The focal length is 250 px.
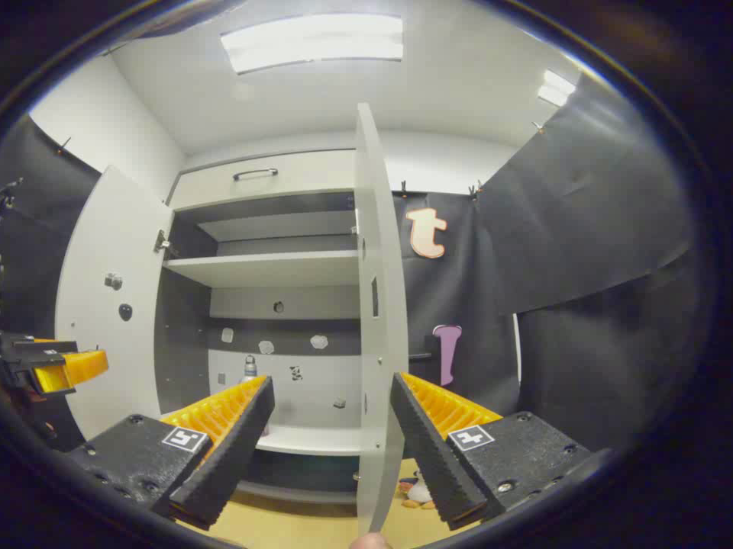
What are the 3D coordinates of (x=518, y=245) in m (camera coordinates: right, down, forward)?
(0.615, -0.133, 0.829)

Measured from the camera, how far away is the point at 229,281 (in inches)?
22.81

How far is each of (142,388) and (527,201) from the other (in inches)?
52.91

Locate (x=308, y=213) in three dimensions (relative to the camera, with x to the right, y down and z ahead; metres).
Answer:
(-0.144, -0.178, 0.584)

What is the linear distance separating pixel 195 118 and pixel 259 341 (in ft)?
5.708

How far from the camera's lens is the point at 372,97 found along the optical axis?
1.222 metres

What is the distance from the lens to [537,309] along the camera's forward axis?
0.711 metres

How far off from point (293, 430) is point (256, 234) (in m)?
0.647

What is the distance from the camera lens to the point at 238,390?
0.107 meters

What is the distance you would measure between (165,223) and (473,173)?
1.659m

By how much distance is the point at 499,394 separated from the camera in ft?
2.704

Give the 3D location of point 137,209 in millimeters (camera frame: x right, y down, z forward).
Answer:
(-467, -162, 316)

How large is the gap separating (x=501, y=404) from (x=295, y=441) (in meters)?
0.880

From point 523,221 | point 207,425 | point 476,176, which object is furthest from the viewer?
point 476,176

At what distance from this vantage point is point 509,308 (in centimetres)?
85.5

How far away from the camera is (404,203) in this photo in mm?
1162

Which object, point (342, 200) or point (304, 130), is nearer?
point (342, 200)

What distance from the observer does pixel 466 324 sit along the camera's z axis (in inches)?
36.66

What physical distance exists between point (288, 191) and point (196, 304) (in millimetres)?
434

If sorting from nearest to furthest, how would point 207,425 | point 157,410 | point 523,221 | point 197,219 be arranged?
point 207,425, point 157,410, point 197,219, point 523,221

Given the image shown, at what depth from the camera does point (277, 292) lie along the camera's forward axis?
2.143ft

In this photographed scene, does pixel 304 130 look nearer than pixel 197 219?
No

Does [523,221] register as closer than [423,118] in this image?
Yes
